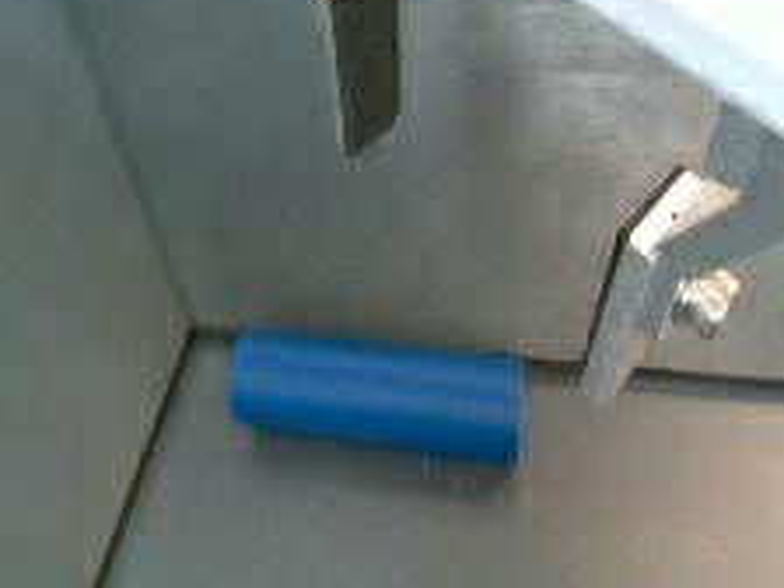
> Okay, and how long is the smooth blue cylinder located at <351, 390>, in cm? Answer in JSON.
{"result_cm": 14.6}
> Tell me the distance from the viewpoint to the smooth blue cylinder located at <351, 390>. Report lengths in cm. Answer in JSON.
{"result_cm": 27.2}
